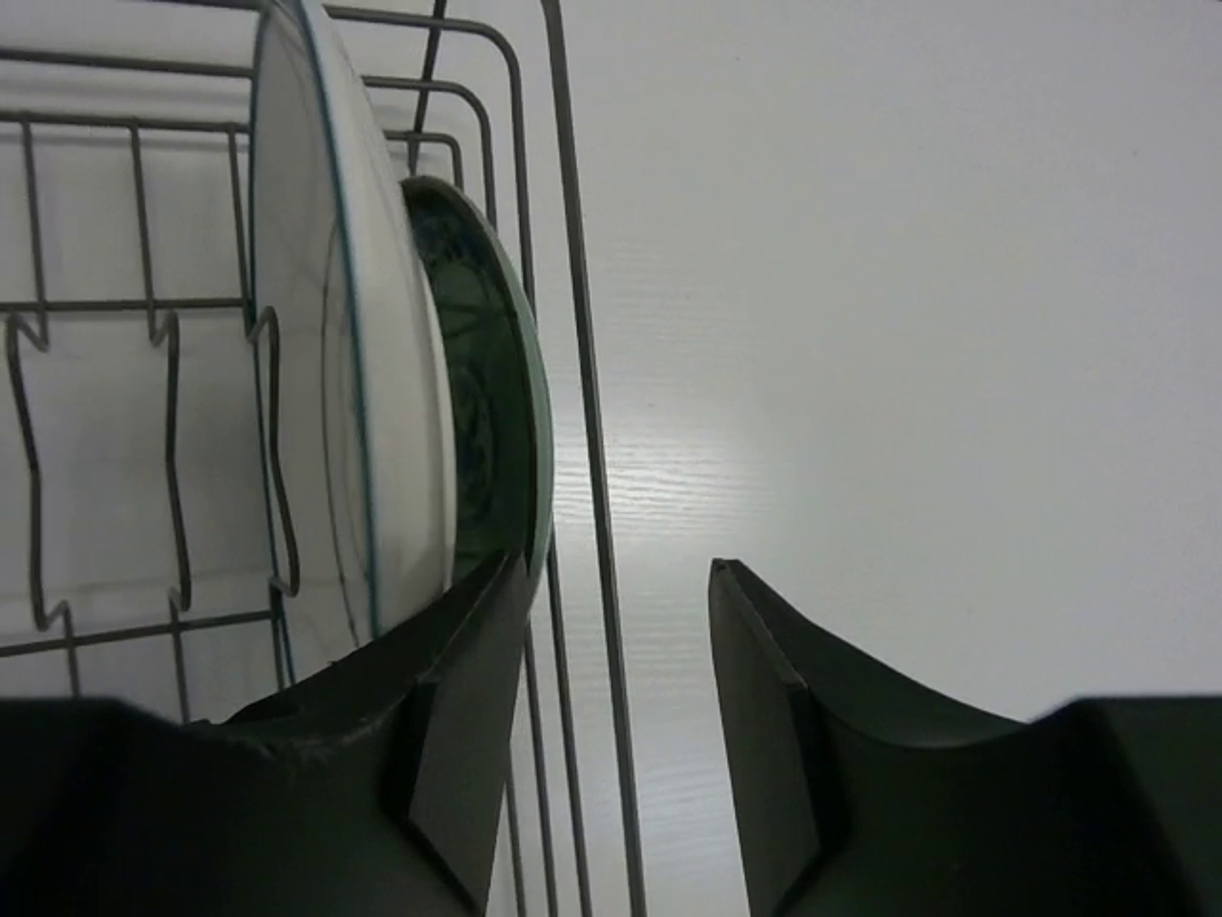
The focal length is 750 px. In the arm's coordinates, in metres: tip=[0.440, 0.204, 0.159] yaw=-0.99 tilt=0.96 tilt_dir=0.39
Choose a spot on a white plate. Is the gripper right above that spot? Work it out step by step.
White plate: at (379, 449)
Where the gripper would land: (507, 551)
Error right in the picture ≈ -0.045 m
Error up in the picture ≈ 0.023 m
Picture right, in the arm's axes = (cos(yaw), sin(yaw)) = (cos(-0.99), sin(-0.99)) = (0.549, -0.836)
Picture up, in the arm's axes = (-sin(yaw), cos(yaw)) = (0.836, 0.549)
Move = error right · picture right + error up · picture up = -0.045 · (0.549, -0.836) + 0.023 · (0.836, 0.549) = (-0.005, 0.050) m
Goal = tip + move = (0.440, 0.204) + (-0.005, 0.050) = (0.435, 0.254) m
Distance to move = √((-0.005)² + 0.050²) = 0.050 m
Lined up (within 0.02 m)? 0.050 ≥ 0.02, so no
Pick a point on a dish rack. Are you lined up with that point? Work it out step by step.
Dish rack: at (27, 319)
Where the gripper would land: (507, 551)
Error right in the picture ≈ -0.169 m
Error up in the picture ≈ 0.082 m
Picture right, in the arm's axes = (cos(yaw), sin(yaw)) = (cos(-0.99), sin(-0.99)) = (0.549, -0.836)
Picture up, in the arm's axes = (-sin(yaw), cos(yaw)) = (0.836, 0.549)
Move = error right · picture right + error up · picture up = -0.169 · (0.549, -0.836) + 0.082 · (0.836, 0.549) = (-0.024, 0.186) m
Goal = tip + move = (0.440, 0.204) + (-0.024, 0.186) = (0.416, 0.390) m
Distance to move = √((-0.024)² + 0.186²) = 0.188 m
Lined up (within 0.02 m)? 0.188 ≥ 0.02, so no
